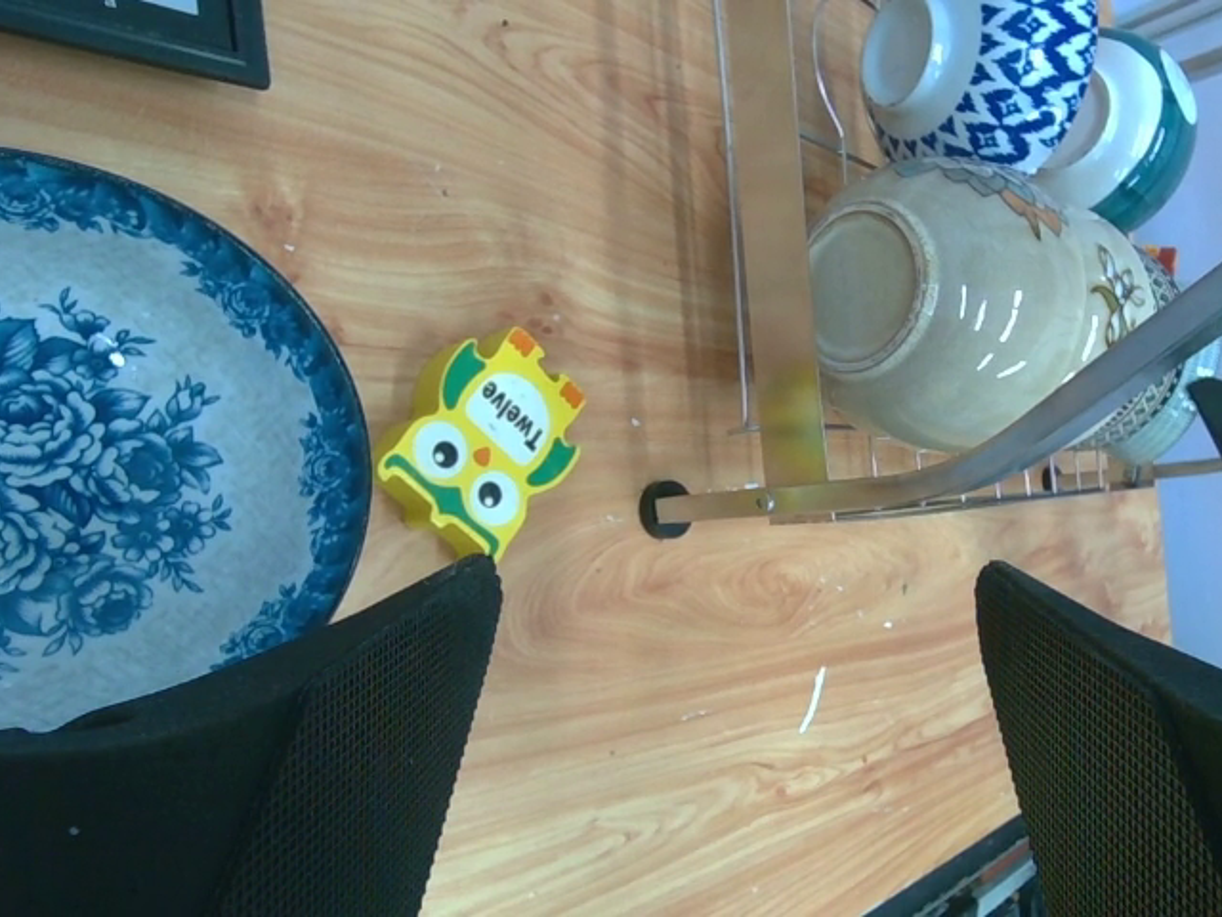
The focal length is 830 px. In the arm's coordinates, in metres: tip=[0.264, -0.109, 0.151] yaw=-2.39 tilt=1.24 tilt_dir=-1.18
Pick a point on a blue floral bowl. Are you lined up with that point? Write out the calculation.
Blue floral bowl: pixel (140, 430)
Where the gripper would land if lowered straight down: (391, 591)
Offset right in the picture ≈ -0.072 m
Offset up in the picture ≈ 0.033 m
Picture right, in the arm's axes = (cos(yaw), sin(yaw)) = (cos(-2.39), sin(-2.39)) = (-0.731, -0.683)
Picture up, in the arm's axes = (-sin(yaw), cos(yaw)) = (0.683, -0.731)
Move = offset right × picture right + offset up × picture up = -0.072 × (-0.731, -0.683) + 0.033 × (0.683, -0.731) = (0.075, 0.025) m
Target = tip + move = (0.264, -0.109) + (0.075, 0.025) = (0.339, -0.084) m
Distance to move = √(0.075² + 0.025²) = 0.079 m
Lined up (within 0.02 m)? 0.079 ≥ 0.02, so no
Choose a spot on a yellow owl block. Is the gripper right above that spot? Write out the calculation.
Yellow owl block: pixel (482, 453)
Where the gripper would land if lowered straight down: (391, 591)
Offset right in the picture ≈ 0.016 m
Offset up in the picture ≈ 0.042 m
Picture right, in the arm's axes = (cos(yaw), sin(yaw)) = (cos(-2.39), sin(-2.39)) = (-0.731, -0.683)
Picture up, in the arm's axes = (-sin(yaw), cos(yaw)) = (0.683, -0.731)
Move = offset right × picture right + offset up × picture up = 0.016 × (-0.731, -0.683) + 0.042 × (0.683, -0.731) = (0.017, -0.042) m
Target = tip + move = (0.264, -0.109) + (0.017, -0.042) = (0.281, -0.151) m
Distance to move = √(0.017² + (-0.042)²) = 0.045 m
Lined up (within 0.02 m)? 0.045 ≥ 0.02, so no
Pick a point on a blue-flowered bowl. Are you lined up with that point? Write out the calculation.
Blue-flowered bowl: pixel (976, 65)
Where the gripper would land if lowered straight down: (391, 591)
Offset right in the picture ≈ 0.167 m
Offset up in the picture ≈ 0.216 m
Picture right, in the arm's axes = (cos(yaw), sin(yaw)) = (cos(-2.39), sin(-2.39)) = (-0.731, -0.683)
Picture up, in the arm's axes = (-sin(yaw), cos(yaw)) = (0.683, -0.731)
Move = offset right × picture right + offset up × picture up = 0.167 × (-0.731, -0.683) + 0.216 × (0.683, -0.731) = (0.025, -0.272) m
Target = tip + move = (0.264, -0.109) + (0.025, -0.272) = (0.289, -0.381) m
Distance to move = √(0.025² + (-0.272)²) = 0.273 m
Lined up (within 0.02 m)? 0.273 ≥ 0.02, so no
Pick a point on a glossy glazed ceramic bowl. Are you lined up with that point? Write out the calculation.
Glossy glazed ceramic bowl: pixel (1117, 167)
Where the gripper would land if lowered straight down: (391, 591)
Offset right in the picture ≈ 0.294 m
Offset up in the picture ≈ 0.226 m
Picture right, in the arm's axes = (cos(yaw), sin(yaw)) = (cos(-2.39), sin(-2.39)) = (-0.731, -0.683)
Picture up, in the arm's axes = (-sin(yaw), cos(yaw)) = (0.683, -0.731)
Move = offset right × picture right + offset up × picture up = 0.294 × (-0.731, -0.683) + 0.226 × (0.683, -0.731) = (-0.061, -0.366) m
Target = tip + move = (0.264, -0.109) + (-0.061, -0.366) = (0.203, -0.475) m
Distance to move = √((-0.061)² + (-0.366)²) = 0.371 m
Lined up (within 0.02 m)? 0.371 ≥ 0.02, so no
